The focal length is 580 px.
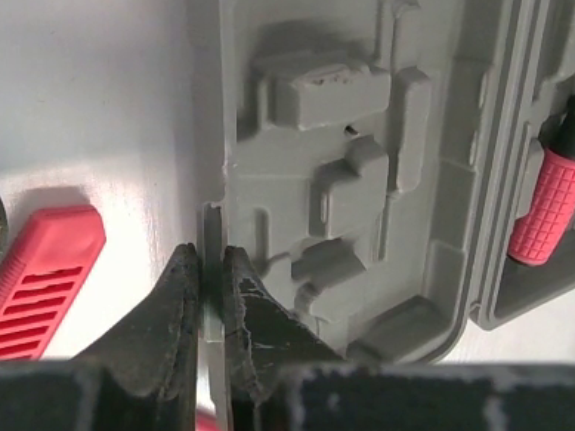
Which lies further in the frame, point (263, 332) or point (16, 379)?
point (263, 332)

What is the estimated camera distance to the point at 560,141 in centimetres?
25.1

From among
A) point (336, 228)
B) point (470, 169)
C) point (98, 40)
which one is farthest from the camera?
point (470, 169)

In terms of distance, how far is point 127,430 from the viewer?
4.8 centimetres

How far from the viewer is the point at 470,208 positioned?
0.768 feet

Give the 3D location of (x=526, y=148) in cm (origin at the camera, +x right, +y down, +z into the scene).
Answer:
(9.3, -2.6, 23.4)

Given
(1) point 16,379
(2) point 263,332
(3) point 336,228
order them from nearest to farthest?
(1) point 16,379
(2) point 263,332
(3) point 336,228

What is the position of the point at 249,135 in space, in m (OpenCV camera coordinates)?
(-0.011, -0.023, 0.167)

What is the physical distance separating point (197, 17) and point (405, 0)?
0.236 feet

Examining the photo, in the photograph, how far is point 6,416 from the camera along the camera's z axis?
0.032 m

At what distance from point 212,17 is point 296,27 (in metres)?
0.032

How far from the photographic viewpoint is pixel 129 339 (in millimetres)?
86

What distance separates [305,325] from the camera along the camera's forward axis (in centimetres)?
21.2

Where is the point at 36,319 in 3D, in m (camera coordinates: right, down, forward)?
(-0.071, 0.029, 0.157)

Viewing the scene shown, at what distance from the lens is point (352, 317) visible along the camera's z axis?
24.0 cm

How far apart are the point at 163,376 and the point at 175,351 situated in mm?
12

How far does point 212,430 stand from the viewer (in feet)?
0.743

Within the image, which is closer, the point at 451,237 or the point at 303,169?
the point at 303,169

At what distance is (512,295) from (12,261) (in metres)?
0.223

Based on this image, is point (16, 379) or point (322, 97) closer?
point (16, 379)

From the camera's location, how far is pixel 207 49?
14.9 cm

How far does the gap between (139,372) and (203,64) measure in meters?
0.101

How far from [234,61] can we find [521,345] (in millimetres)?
277
